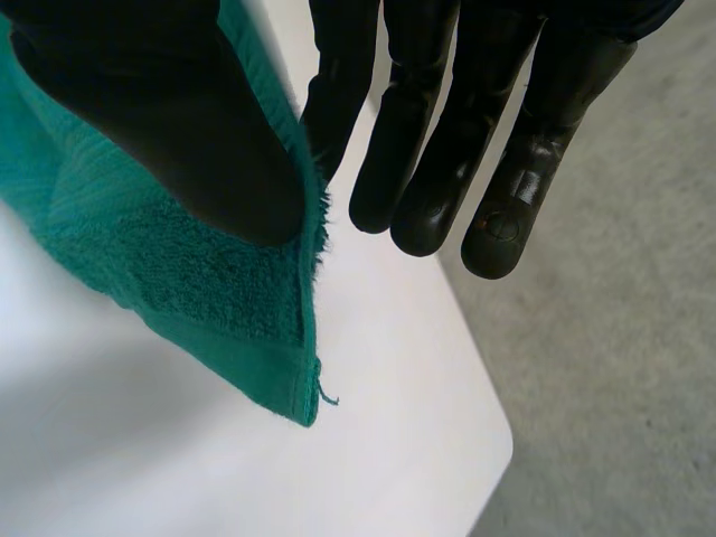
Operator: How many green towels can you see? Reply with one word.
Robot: One
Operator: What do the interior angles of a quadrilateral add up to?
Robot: The interior angles of a quadrilateral add up to 360 degrees.
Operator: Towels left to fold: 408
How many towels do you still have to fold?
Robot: I still have 408 towels left to fold.
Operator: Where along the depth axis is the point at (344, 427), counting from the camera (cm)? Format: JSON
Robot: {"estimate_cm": 48.1}
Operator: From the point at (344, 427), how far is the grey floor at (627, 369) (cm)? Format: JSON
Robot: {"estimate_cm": 45.1}
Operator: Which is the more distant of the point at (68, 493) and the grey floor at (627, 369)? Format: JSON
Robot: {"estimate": "grey floor at (627, 369)"}
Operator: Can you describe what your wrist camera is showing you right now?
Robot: I see black gripper fingers at the top of the view, with the fabric they are handling, a green towel, hanging over a smooth white surface. The surface has a rounded corner, and beyond its edge is a speckled grey floor.
